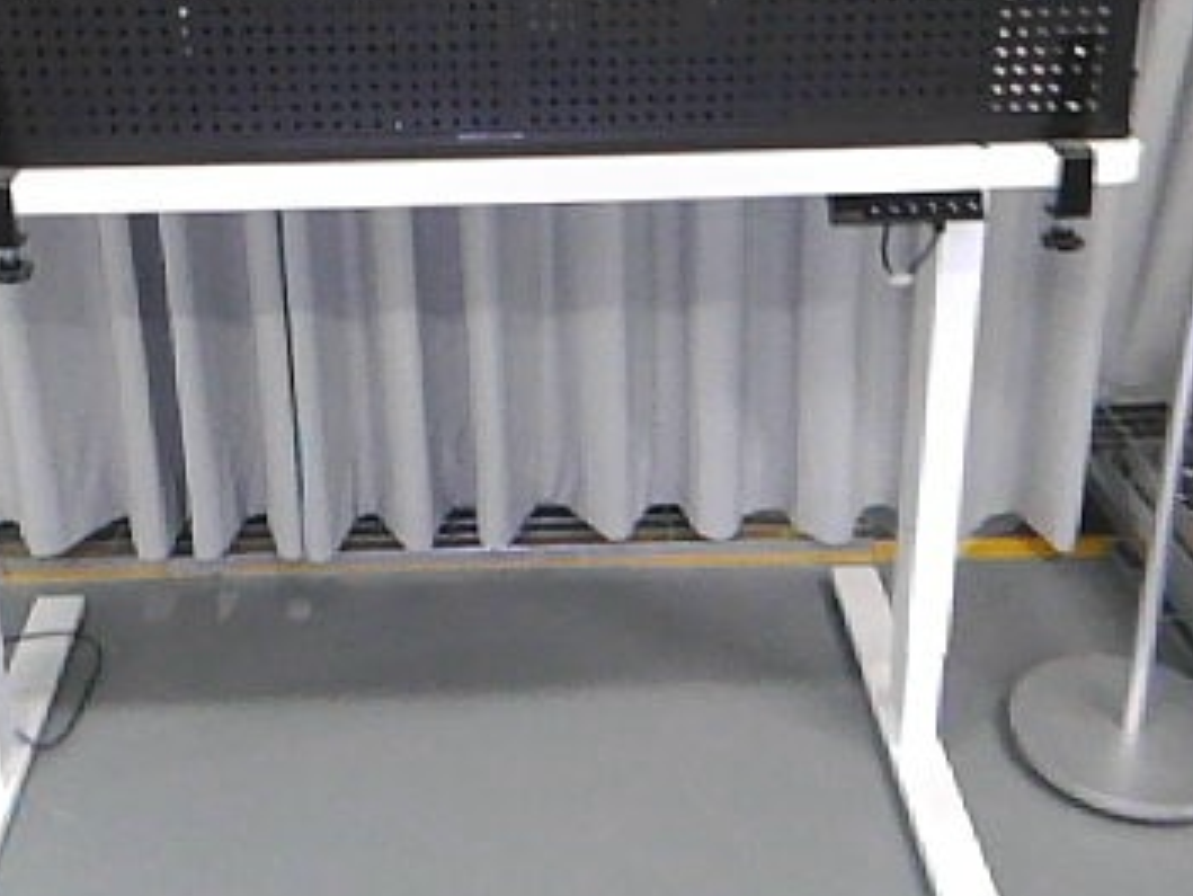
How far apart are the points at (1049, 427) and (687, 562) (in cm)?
53.0
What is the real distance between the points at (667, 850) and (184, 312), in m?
0.914
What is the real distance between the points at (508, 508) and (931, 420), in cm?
74.7
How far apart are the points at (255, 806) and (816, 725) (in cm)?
67.5
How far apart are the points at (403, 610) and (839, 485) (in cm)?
62.7
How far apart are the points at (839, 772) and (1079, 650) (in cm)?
37.8
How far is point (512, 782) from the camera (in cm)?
193.0
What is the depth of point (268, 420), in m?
2.199
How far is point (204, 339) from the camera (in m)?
2.143
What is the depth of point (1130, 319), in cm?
242.2
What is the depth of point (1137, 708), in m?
1.969
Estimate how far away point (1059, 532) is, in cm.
232.8
